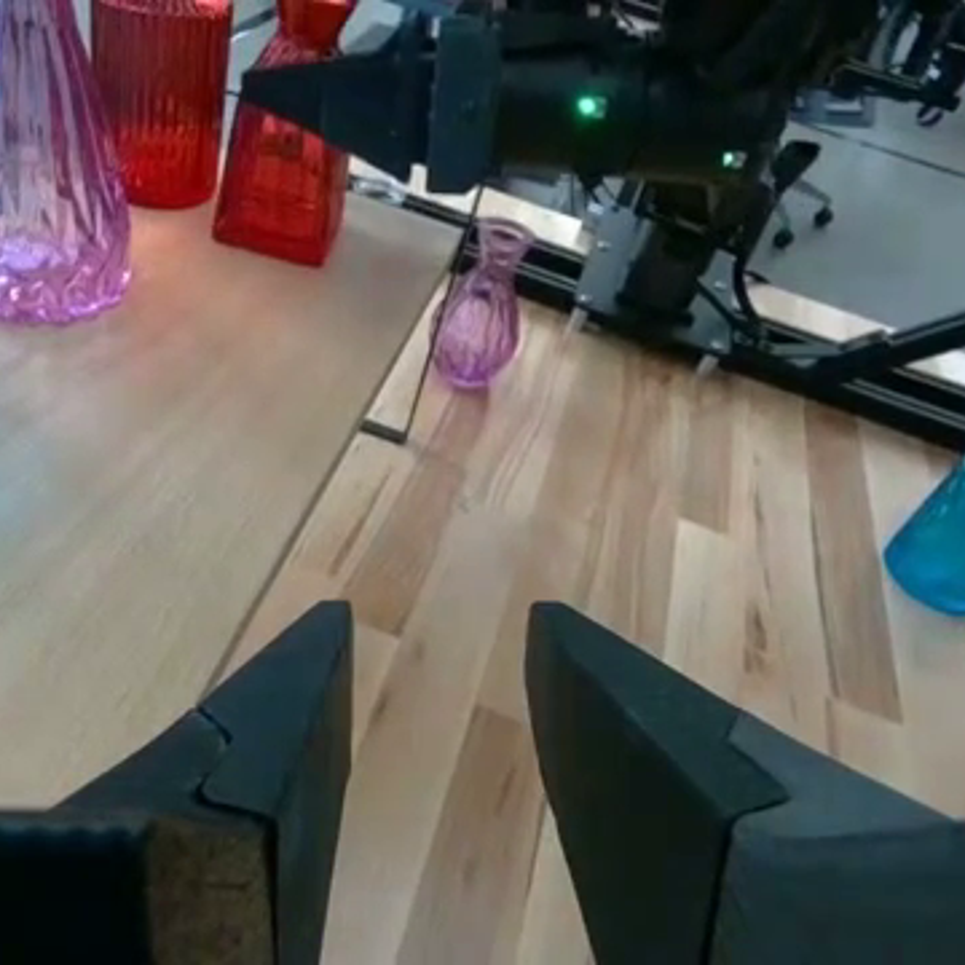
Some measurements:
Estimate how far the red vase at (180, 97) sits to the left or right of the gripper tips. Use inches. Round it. Left 4 inches.
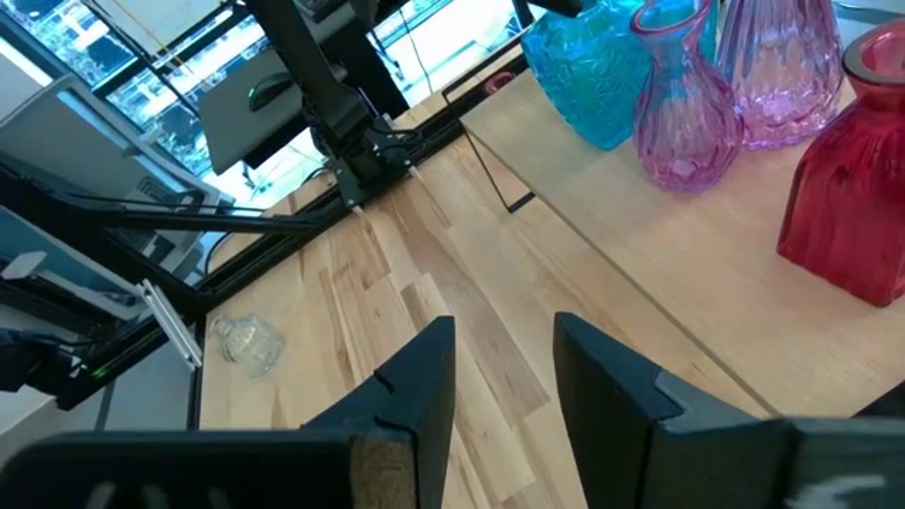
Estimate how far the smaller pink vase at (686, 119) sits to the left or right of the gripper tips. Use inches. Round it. Right 4 inches.
